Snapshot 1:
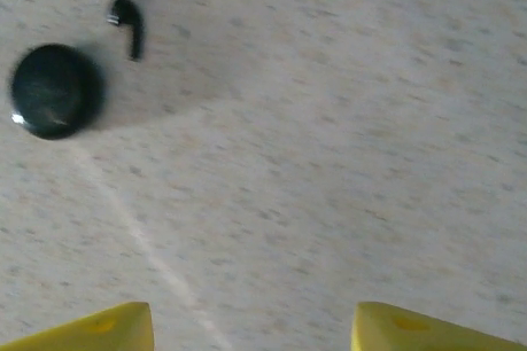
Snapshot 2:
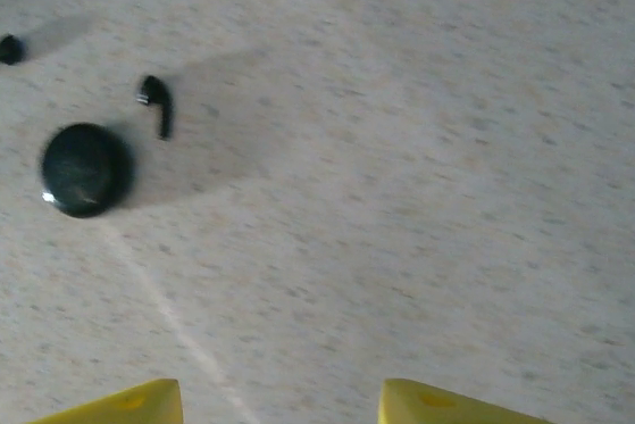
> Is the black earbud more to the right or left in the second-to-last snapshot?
left
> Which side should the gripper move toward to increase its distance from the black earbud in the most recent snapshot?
right
